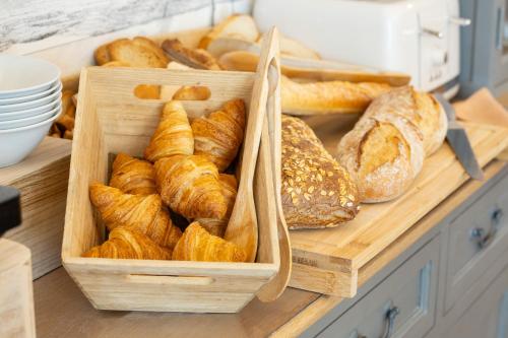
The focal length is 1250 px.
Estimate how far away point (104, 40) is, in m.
2.15
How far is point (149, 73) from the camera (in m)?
1.74
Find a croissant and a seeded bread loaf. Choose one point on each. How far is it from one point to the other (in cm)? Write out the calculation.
Croissant: at (135, 213), depth ≈ 160.2 cm
Seeded bread loaf: at (313, 181), depth ≈ 175.2 cm
Offset across the image ≈ 23.9 cm
Depth offset = 175.2 − 160.2 = 15.0 cm
Total distance = √(offset across the image² + depth offset²) = √(23.9² + 15.0²) = 28.2 cm
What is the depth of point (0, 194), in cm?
126.8
